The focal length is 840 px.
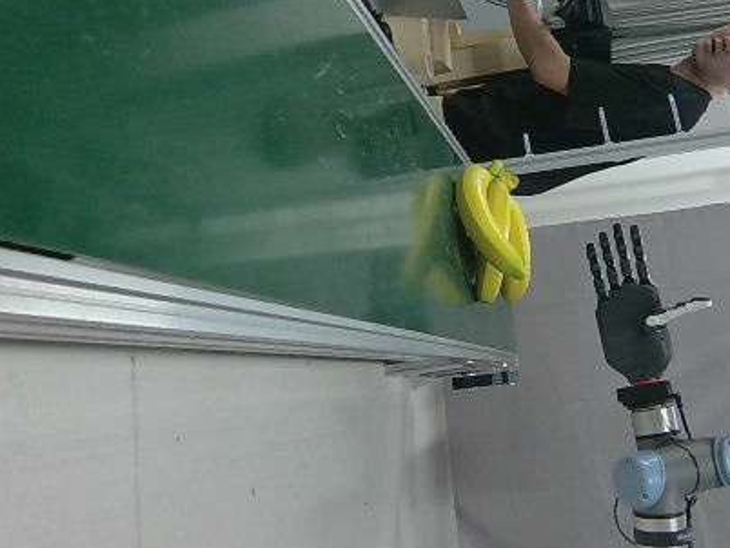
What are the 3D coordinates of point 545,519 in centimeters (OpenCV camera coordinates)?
(36.9, 50.1, 171.3)

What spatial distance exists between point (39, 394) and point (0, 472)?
5.7 cm

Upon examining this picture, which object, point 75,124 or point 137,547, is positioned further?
point 137,547

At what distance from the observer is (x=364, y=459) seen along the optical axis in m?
1.223

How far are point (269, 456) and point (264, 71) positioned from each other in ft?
1.816

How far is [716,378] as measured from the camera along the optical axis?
1.631 meters

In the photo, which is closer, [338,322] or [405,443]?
[338,322]

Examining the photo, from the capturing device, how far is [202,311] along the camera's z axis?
35.2 cm

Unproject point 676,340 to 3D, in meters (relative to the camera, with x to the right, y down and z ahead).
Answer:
(0.632, 0.136, 1.665)

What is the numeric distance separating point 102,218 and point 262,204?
0.146m

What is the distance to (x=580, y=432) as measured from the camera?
1.705 m

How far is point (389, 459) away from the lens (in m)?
1.348

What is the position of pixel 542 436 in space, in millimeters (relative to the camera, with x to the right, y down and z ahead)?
(366, 336, 1728)

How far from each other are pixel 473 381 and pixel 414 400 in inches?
5.34

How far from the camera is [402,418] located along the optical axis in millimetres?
1451

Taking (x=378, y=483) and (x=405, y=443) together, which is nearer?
(x=378, y=483)

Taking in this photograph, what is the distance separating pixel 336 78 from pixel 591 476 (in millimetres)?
1317

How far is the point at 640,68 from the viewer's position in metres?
1.851

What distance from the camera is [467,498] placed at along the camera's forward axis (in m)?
1.771

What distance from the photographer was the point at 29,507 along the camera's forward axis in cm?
55.6

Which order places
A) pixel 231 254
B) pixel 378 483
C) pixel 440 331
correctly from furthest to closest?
1. pixel 378 483
2. pixel 440 331
3. pixel 231 254

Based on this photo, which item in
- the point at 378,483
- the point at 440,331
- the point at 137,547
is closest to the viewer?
the point at 137,547

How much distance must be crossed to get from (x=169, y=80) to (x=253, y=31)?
0.114 m
